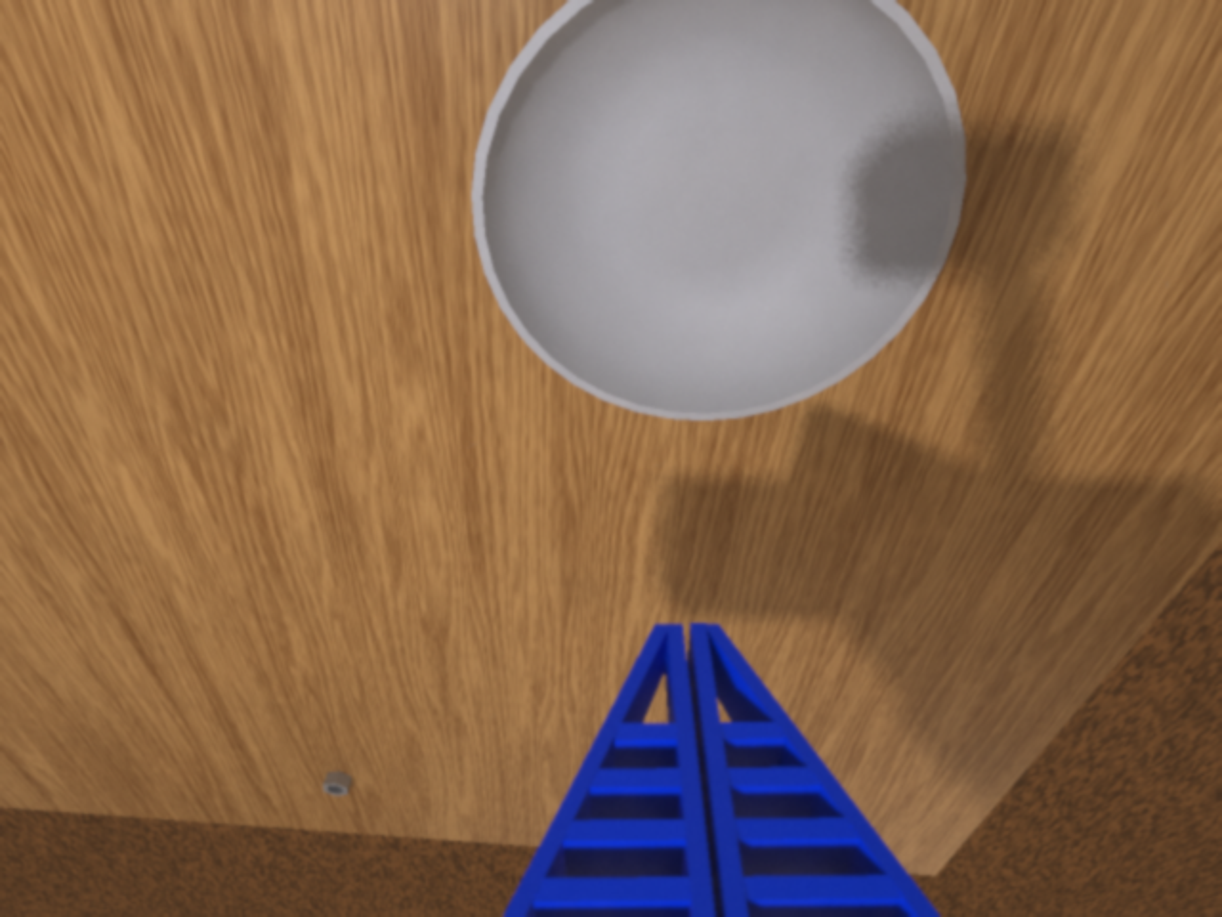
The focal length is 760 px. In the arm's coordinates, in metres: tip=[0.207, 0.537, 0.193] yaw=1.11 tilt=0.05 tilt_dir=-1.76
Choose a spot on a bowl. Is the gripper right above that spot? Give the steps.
Bowl: at (716, 195)
Spot straight below the gripper: (667, 185)
Gap right in the image ≈ 0.015 m
Gap up in the image ≈ -0.004 m
Image right, in the arm's axes = (cos(yaw), sin(yaw)) = (cos(1.11), sin(1.11)) = (0.445, 0.896)
Image up, in the arm's axes = (-sin(yaw), cos(yaw)) = (-0.896, 0.445)
Move = gap right * image right + gap up * image up = 0.015 * (0.445, 0.896) + (-0.004) * (-0.896, 0.445) = (0.010, 0.012) m
New position = tip + move = (0.207, 0.537) + (0.010, 0.012) = (0.217, 0.549) m
Length of the move = sqrt(0.010^2 + 0.012^2) = 0.016 m
Lined up (within 0.02 m)? 0.016 < 0.02, so yes
